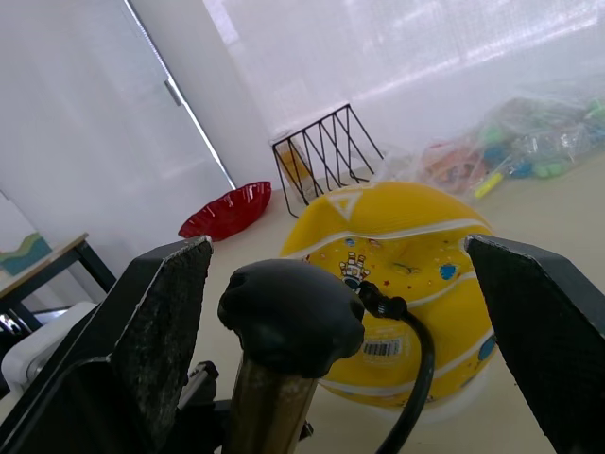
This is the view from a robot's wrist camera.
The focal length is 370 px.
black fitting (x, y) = 375,303
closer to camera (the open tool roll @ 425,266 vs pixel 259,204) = Can't see any open tool roll
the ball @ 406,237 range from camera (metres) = 0.247
